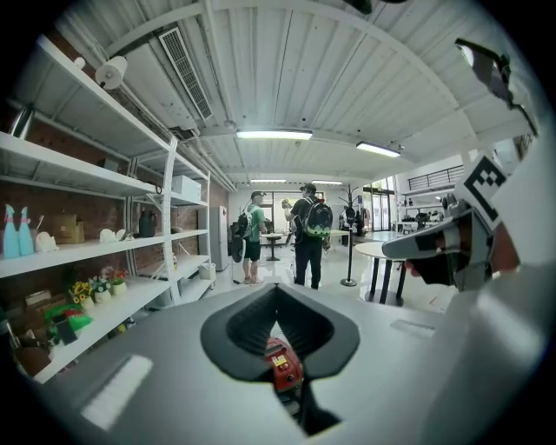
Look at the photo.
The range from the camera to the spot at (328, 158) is 3.24 metres.
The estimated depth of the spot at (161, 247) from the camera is 1.48 metres.
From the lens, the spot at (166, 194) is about 0.92 metres away.
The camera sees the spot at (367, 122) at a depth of 1.70 metres.
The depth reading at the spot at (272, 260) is 3.59 metres.
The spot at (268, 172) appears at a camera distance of 3.83 metres.
